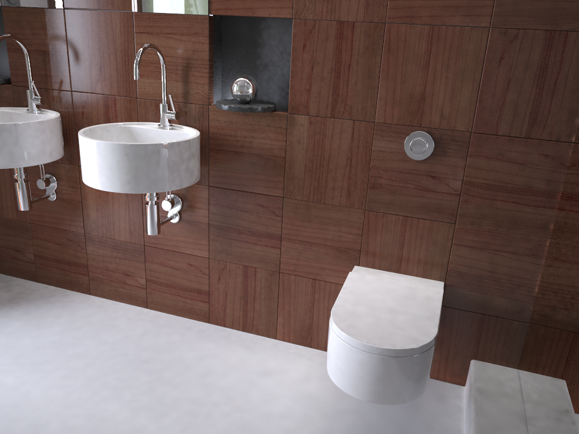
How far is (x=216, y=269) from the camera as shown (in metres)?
2.12

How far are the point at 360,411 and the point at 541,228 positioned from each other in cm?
87

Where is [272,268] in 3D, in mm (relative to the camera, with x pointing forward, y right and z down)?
(2027, -70, 207)

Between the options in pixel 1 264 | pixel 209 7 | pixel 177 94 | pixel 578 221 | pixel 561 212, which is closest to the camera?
pixel 578 221

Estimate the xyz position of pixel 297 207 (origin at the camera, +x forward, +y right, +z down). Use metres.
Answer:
(1.91, 0.03, -0.04)

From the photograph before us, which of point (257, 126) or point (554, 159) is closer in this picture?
point (554, 159)

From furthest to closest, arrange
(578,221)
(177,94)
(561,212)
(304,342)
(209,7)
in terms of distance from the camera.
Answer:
(304,342)
(177,94)
(209,7)
(561,212)
(578,221)

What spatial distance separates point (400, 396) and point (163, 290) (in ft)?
3.99

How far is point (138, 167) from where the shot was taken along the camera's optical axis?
162 cm

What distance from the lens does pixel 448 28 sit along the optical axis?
1.55 m

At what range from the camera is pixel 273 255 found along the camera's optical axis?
2007 millimetres

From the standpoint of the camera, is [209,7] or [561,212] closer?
[561,212]

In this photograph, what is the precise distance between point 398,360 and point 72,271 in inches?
66.3

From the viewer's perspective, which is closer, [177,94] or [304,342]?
[177,94]

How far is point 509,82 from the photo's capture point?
1.54 metres

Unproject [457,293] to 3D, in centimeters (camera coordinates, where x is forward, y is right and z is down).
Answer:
(180, 60, 27)

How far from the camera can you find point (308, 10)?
168 cm

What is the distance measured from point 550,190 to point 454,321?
572 mm

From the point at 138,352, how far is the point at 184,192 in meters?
0.66

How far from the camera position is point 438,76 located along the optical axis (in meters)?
1.60

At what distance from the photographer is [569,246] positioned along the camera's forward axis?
139cm

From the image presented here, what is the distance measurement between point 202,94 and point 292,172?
450mm

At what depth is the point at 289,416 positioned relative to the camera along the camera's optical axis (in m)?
1.70
